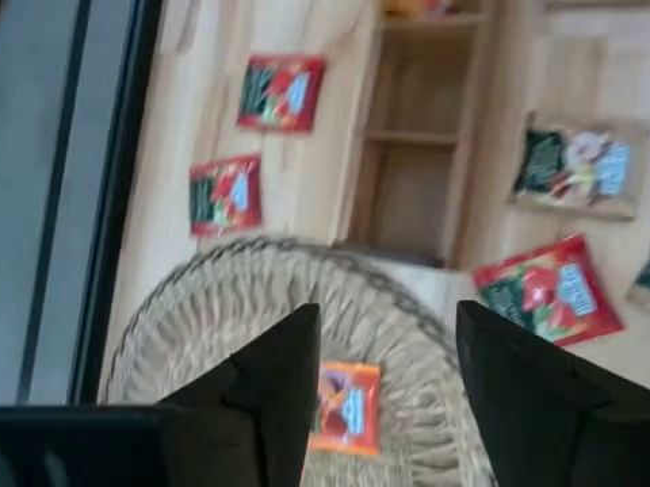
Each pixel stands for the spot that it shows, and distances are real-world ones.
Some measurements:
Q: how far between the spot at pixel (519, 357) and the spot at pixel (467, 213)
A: 9.6 in
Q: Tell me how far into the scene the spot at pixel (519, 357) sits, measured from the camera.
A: 2.9 in
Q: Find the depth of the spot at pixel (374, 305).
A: 12.8 in
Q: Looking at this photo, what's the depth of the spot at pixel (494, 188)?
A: 11.8 in
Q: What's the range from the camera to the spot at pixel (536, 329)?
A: 10.9 in
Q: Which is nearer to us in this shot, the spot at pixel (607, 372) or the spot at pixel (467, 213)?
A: the spot at pixel (607, 372)
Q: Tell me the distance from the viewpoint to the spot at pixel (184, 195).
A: 16.5 in
